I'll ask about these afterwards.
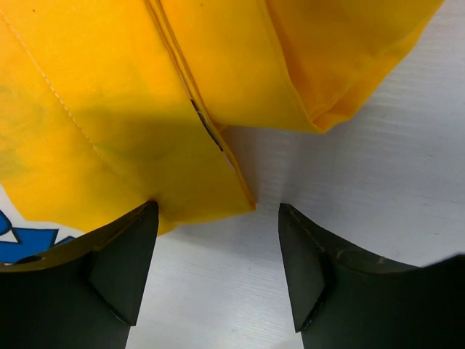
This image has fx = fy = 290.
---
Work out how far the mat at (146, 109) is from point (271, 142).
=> 5.6 centimeters or so.
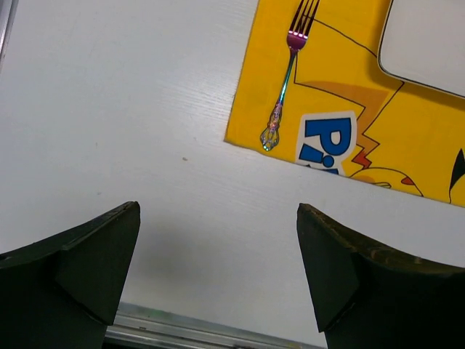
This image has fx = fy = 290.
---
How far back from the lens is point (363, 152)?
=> Point (363, 152) sits about 39.5 centimeters away.
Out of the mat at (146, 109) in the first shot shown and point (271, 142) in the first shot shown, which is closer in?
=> The mat at (146, 109) in the first shot shown, by the look of it.
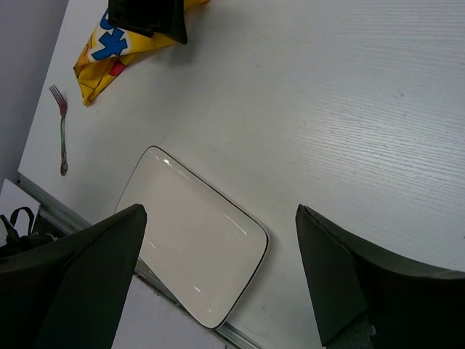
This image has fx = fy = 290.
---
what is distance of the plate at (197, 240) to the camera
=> 41.7 centimeters.
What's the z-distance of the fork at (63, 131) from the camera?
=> Roughly 63.4 centimeters from the viewpoint.
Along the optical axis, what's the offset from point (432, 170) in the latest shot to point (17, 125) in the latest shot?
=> About 43.5 centimeters.
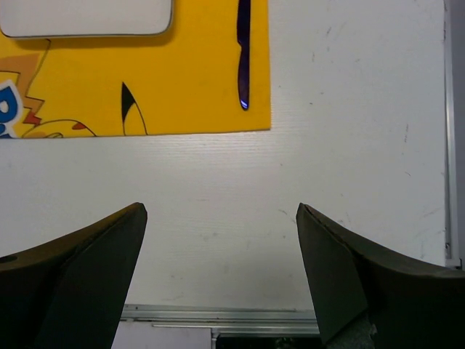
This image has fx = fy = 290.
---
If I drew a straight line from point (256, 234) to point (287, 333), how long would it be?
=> ~14.7 centimeters
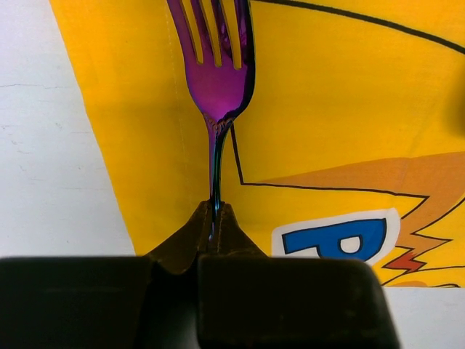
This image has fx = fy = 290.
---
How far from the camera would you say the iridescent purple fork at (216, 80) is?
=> Somewhere near 11.3 centimeters.
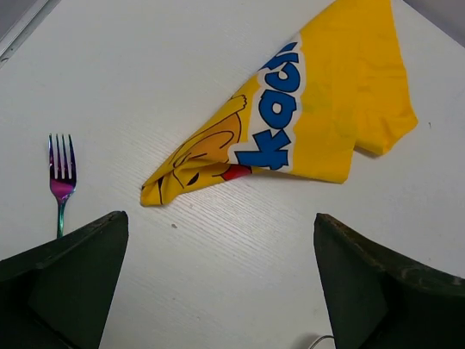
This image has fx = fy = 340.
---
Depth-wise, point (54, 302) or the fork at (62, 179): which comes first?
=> Closer: point (54, 302)
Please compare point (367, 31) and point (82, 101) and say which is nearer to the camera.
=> Point (82, 101) is closer to the camera.
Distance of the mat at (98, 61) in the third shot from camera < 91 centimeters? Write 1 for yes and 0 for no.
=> 1
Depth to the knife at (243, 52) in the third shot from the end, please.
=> Somewhere near 41.5 centimeters.
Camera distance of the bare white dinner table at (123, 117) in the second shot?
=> Approximately 36.9 centimeters.
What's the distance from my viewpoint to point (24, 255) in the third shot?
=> 8.0 centimeters.
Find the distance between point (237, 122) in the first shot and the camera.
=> Approximately 10.6 centimeters.
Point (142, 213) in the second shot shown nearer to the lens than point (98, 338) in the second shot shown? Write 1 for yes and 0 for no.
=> 0
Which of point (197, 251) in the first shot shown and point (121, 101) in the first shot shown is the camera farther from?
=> Point (197, 251) in the first shot shown is deeper.
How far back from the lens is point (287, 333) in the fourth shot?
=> 40.4 centimeters.
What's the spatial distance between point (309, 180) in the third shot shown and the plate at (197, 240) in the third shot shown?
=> Looks like 18.4 centimeters.
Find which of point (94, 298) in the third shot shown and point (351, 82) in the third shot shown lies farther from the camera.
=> Point (351, 82) in the third shot shown lies farther out.
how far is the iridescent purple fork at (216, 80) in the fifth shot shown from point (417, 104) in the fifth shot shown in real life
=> It comes to 8.9 centimeters.
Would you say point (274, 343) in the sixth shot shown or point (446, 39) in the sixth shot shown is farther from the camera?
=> Looks like point (446, 39) in the sixth shot shown.
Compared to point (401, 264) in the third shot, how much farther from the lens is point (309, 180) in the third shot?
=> That's about 27.3 centimeters.
